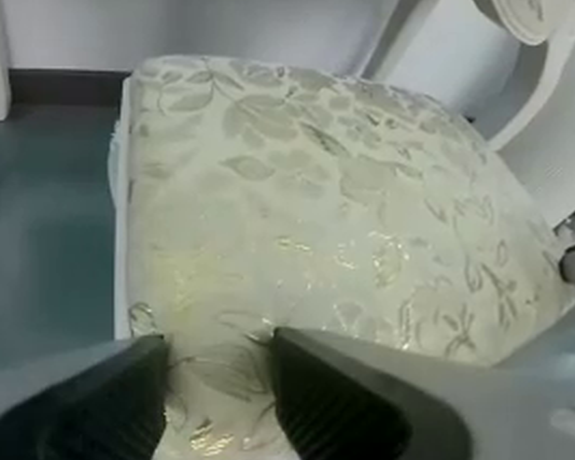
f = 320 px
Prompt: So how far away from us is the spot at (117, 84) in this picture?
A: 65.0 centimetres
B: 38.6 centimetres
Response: A: 65.0 centimetres

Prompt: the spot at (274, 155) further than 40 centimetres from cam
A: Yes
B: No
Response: B: No

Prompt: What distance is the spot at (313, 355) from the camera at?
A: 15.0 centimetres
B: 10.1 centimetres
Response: B: 10.1 centimetres

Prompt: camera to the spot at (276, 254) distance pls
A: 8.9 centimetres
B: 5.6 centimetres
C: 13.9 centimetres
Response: C: 13.9 centimetres

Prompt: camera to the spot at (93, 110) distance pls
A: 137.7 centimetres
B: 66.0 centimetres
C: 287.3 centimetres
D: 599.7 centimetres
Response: B: 66.0 centimetres

